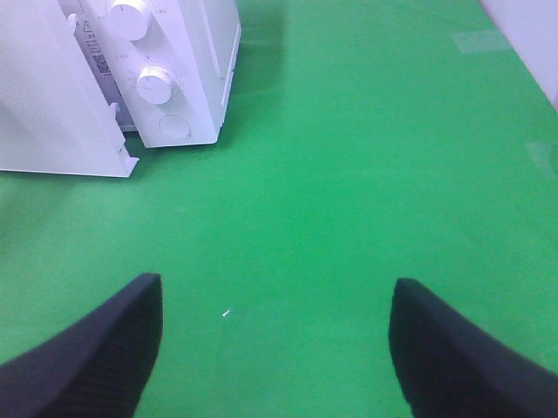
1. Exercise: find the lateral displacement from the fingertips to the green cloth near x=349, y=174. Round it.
9cm to the right
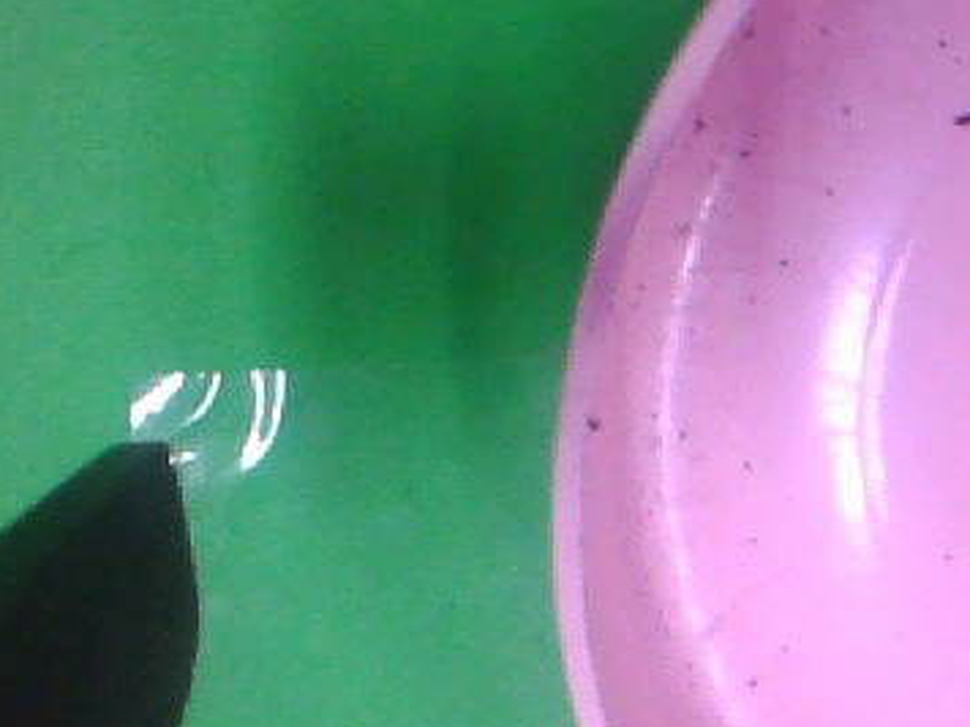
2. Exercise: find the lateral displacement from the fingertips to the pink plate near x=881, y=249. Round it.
4cm to the right
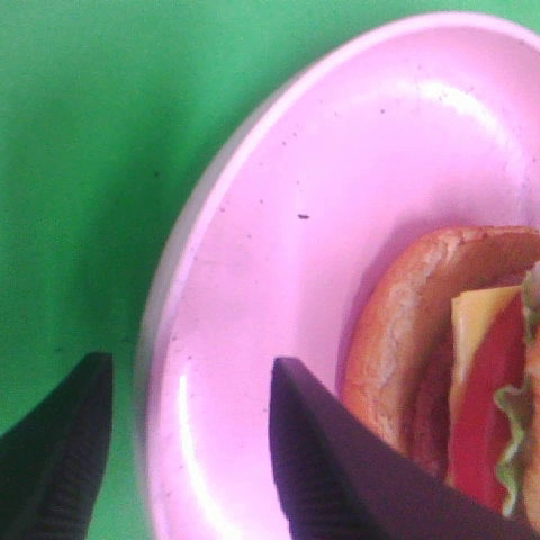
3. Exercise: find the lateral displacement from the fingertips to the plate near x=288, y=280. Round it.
3cm to the right
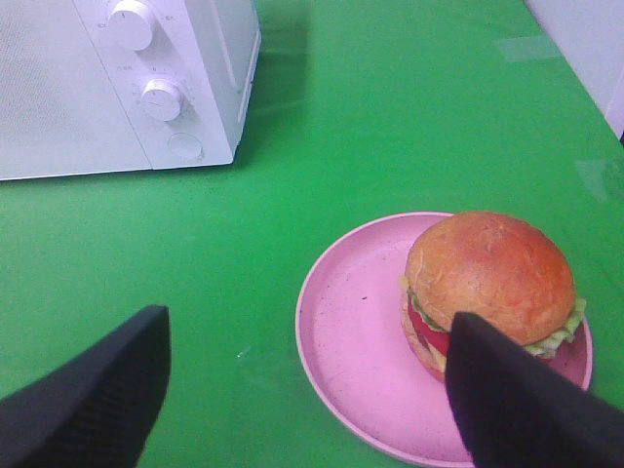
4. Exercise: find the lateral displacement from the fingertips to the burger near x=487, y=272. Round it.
11cm to the right
